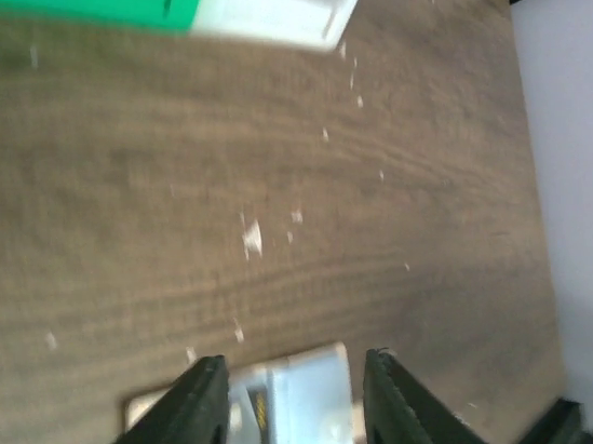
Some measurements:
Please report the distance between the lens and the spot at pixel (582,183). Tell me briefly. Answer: Roughly 27.6 inches.
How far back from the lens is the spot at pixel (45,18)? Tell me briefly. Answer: About 7.7 inches from the camera.
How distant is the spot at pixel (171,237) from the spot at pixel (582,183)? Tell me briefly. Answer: Best guess: 28.6 inches.
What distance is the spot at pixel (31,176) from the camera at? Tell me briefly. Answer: 7.1 inches, roughly.
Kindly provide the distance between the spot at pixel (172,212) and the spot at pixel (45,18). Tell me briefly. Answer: About 4.2 inches apart.
